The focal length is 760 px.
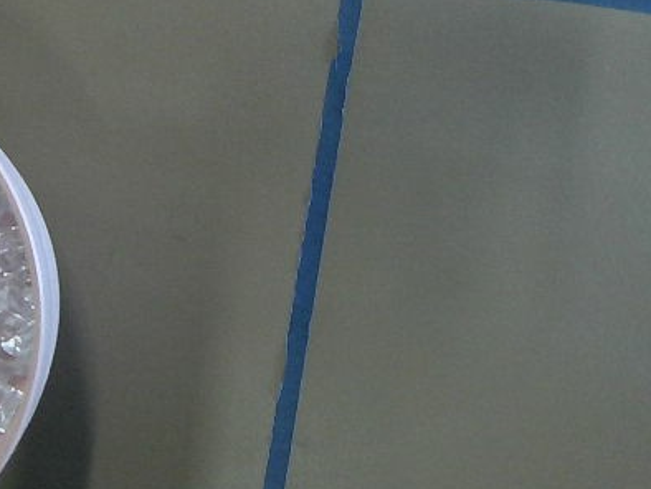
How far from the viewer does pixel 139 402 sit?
0.360 metres

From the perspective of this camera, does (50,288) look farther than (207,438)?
No

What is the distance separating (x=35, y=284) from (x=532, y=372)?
0.225 m

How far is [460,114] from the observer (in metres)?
0.355

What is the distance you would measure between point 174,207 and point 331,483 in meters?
0.150

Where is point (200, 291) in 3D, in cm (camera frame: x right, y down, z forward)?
(-5.9, 2.2, 35.8)

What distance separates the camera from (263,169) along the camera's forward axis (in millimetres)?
356

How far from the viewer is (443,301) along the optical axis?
1.179ft

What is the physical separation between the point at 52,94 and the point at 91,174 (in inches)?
1.65

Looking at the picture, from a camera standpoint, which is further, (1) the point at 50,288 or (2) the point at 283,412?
(2) the point at 283,412

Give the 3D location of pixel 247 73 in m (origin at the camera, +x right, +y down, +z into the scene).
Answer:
(-0.037, -0.080, 0.354)

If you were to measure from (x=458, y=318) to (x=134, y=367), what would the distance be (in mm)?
154

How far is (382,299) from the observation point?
0.359 metres

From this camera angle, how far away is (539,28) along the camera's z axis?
353 millimetres

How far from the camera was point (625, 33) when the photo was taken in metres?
0.353

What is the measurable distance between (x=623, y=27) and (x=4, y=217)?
0.932 feet

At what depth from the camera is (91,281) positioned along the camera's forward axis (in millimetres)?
357

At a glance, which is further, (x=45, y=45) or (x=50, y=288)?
(x=45, y=45)

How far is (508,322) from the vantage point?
1.181 ft

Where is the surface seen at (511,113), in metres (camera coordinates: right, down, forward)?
(0.085, -0.060, 0.355)

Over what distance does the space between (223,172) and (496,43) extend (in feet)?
0.456
